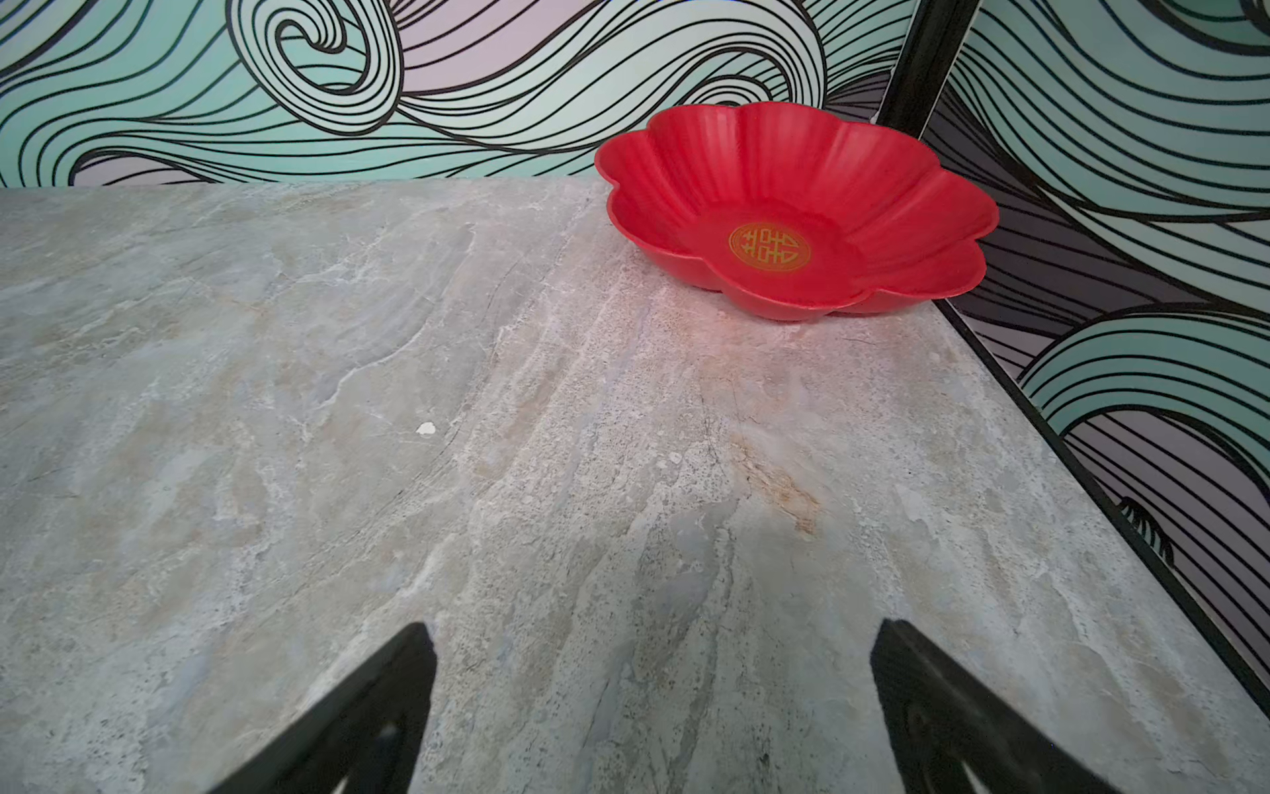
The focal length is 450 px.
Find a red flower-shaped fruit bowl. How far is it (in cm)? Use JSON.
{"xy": [800, 210], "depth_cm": 37.0}
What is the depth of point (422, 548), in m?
0.183
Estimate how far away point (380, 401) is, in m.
0.228
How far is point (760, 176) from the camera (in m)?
0.377
